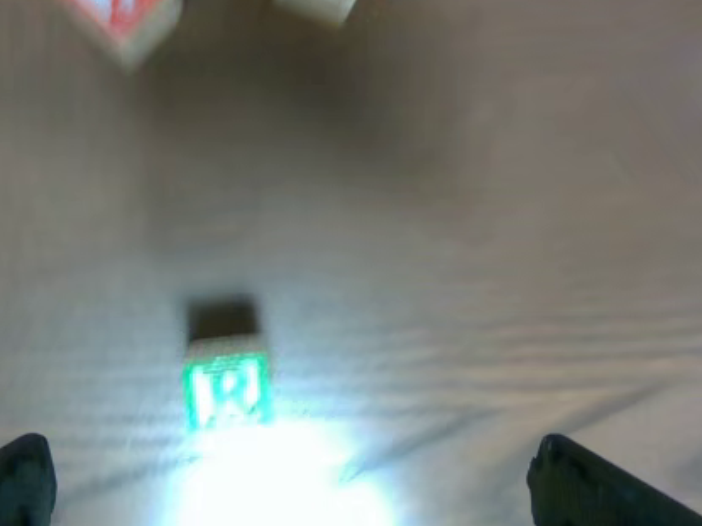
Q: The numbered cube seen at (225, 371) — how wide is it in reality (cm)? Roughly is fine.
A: 3
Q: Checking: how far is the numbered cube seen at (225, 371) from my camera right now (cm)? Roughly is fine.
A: 19
